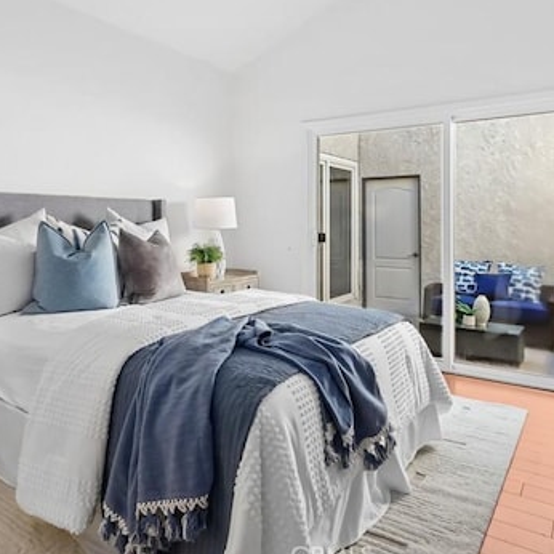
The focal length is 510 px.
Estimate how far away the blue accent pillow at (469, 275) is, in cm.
402.0
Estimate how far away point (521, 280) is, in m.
3.832
